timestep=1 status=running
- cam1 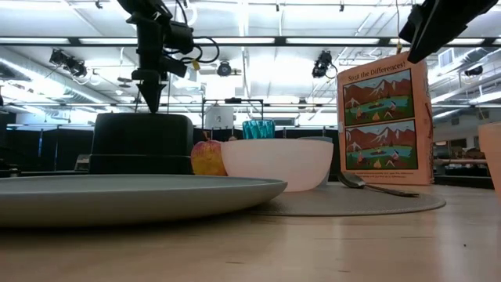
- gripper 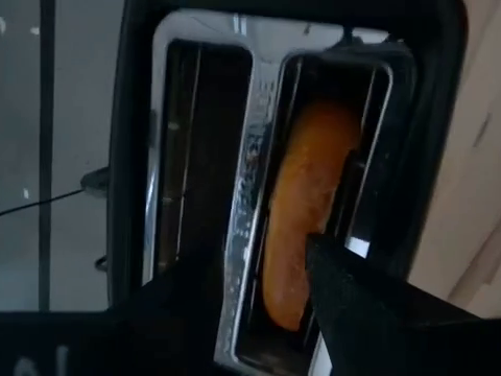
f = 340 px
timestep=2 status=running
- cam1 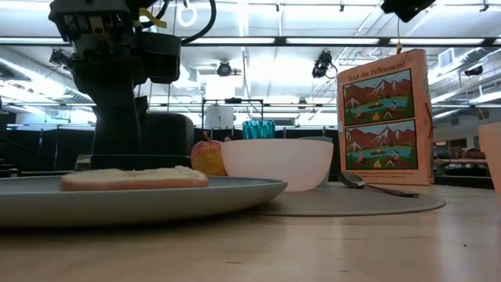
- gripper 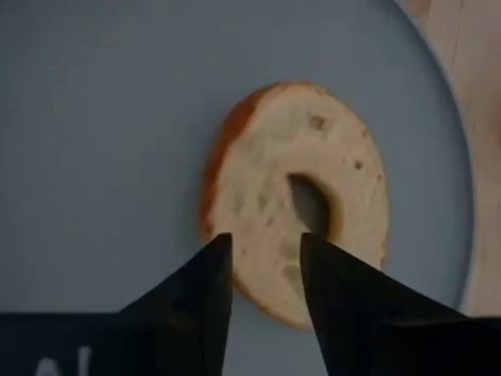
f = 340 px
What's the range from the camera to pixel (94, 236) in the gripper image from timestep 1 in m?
~1.575 metres
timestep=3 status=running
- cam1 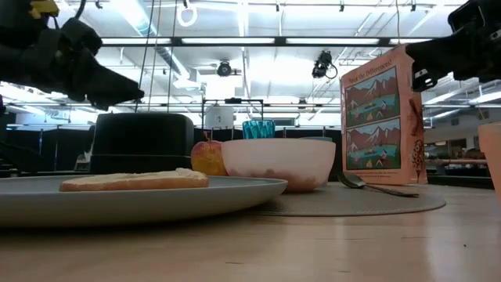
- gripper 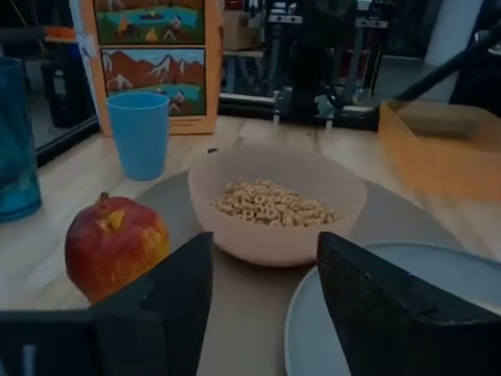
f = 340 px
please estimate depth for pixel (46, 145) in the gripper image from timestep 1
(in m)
~1.475 metres
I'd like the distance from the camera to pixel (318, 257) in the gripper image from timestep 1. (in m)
~0.091 metres
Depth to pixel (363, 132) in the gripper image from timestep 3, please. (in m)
~0.687 metres
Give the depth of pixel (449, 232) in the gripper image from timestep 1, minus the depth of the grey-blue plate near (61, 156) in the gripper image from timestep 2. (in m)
0.126 metres
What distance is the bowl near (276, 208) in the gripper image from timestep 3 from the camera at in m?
~0.340 metres
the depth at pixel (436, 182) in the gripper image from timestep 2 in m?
~0.205 metres
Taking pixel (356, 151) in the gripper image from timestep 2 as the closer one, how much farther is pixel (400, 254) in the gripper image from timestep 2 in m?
~0.032 metres
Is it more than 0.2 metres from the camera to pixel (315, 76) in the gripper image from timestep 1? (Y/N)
N
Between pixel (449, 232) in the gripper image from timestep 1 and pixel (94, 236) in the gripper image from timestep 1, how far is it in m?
~1.604 metres
